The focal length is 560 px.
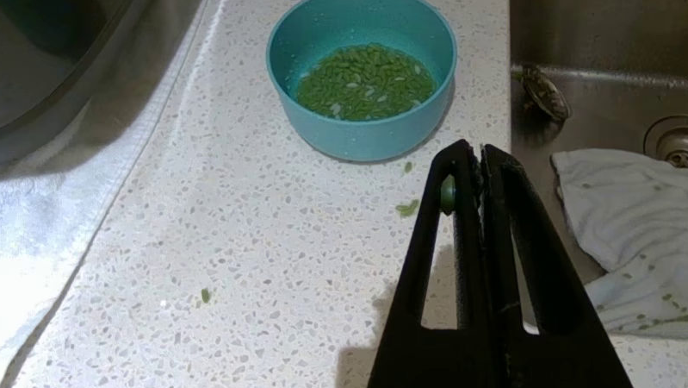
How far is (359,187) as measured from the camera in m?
0.317

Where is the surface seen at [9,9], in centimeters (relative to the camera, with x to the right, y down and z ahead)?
(-13.4, -7.5, 24.4)

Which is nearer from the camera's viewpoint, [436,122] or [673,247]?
[436,122]

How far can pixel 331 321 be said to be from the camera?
28.1 centimetres

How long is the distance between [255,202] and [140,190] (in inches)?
2.60

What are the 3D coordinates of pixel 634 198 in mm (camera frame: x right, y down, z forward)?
(273, 5, 487)

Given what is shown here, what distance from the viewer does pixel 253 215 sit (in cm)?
31.6

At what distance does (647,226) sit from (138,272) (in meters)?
0.414

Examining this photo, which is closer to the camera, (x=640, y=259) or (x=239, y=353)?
(x=239, y=353)

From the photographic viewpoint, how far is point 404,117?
0.278m

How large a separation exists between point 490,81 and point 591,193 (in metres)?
0.222

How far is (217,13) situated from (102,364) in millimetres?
236

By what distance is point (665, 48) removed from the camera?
0.531 m

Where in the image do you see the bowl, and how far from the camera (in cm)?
(361, 134), 28.5 cm

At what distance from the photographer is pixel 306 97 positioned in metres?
0.340

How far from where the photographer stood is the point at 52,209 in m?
0.326

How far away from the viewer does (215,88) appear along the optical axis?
363mm

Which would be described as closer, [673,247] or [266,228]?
[266,228]
